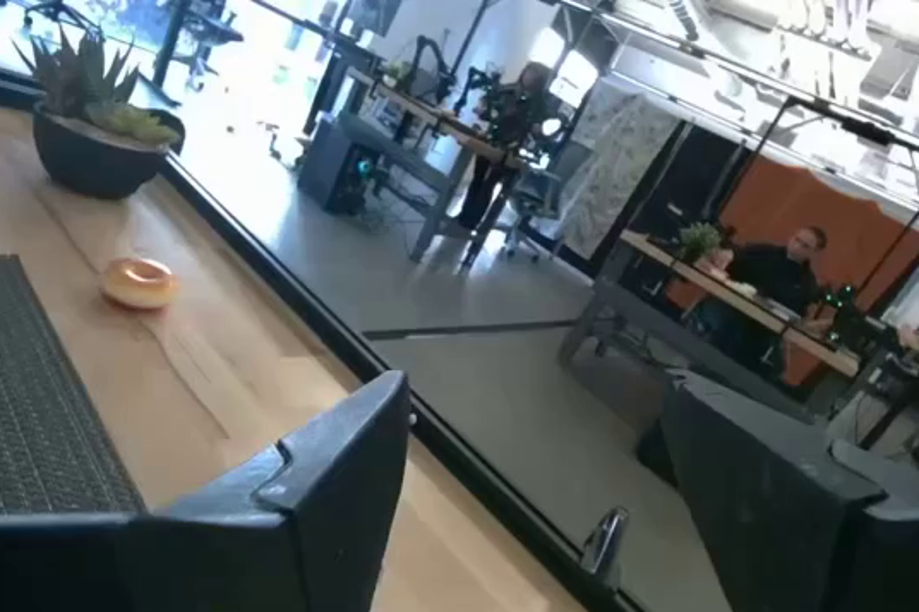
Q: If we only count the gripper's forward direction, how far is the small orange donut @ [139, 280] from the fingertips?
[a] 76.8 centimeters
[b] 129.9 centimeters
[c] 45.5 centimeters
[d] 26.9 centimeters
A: d
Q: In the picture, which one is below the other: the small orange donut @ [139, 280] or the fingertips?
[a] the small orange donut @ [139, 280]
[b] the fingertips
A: b
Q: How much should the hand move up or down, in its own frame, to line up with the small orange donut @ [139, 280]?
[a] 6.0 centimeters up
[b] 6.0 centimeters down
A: b
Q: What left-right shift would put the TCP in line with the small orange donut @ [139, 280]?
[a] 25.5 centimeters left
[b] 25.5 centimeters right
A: a
